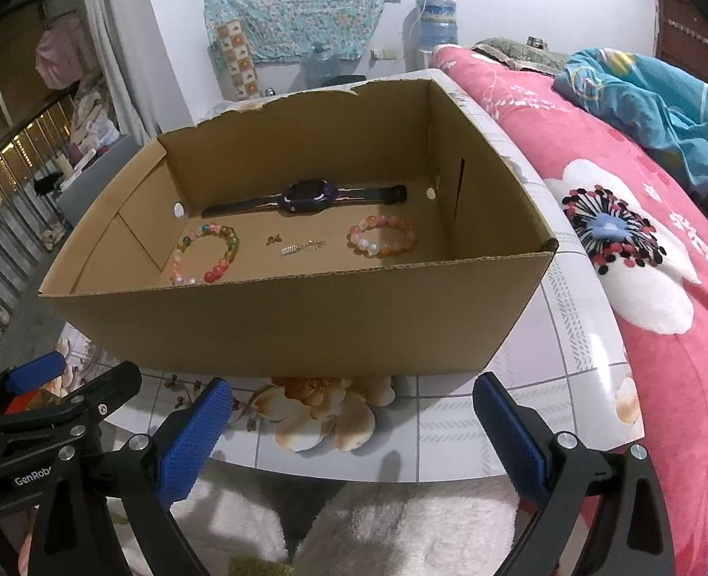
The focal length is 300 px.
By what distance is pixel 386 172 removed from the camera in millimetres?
298

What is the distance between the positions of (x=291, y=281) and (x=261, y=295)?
0.051ft

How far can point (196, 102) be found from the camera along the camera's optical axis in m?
1.474

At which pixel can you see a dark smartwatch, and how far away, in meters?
(311, 196), 0.283 meters

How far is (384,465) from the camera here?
151 mm

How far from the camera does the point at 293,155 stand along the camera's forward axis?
282mm

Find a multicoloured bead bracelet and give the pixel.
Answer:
[206,259]

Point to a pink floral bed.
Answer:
[671, 291]

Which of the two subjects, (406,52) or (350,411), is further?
(406,52)

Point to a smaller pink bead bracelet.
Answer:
(383, 236)

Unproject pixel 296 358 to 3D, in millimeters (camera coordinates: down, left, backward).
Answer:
(38, 31, -157)

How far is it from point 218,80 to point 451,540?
248.1 centimetres

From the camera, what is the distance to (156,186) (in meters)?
0.259

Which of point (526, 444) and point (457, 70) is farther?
point (457, 70)

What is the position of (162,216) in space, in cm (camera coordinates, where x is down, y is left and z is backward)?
(-7.9, 20.8, -27.2)

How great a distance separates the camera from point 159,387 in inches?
7.75

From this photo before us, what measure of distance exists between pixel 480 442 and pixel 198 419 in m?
0.150

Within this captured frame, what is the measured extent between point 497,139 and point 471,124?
221 millimetres

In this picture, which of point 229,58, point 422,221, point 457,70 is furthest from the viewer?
point 229,58

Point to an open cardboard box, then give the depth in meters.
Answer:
(281, 325), 0.124 meters

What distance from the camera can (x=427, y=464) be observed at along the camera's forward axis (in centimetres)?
14.8

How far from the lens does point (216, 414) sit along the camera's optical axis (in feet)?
0.293
